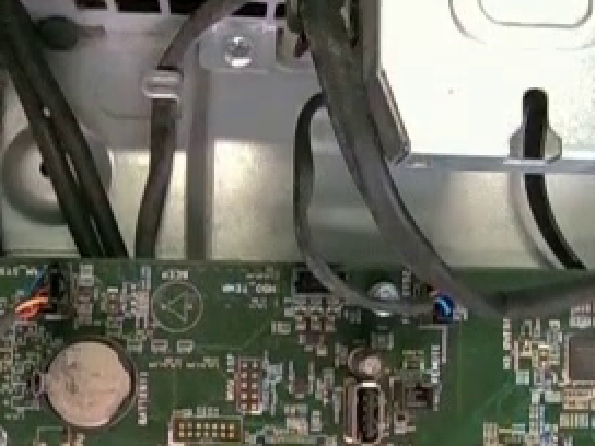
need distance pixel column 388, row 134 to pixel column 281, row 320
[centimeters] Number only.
8.0
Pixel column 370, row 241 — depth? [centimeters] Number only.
22.7
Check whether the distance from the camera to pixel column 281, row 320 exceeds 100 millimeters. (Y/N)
Y
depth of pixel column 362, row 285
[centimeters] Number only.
21.3
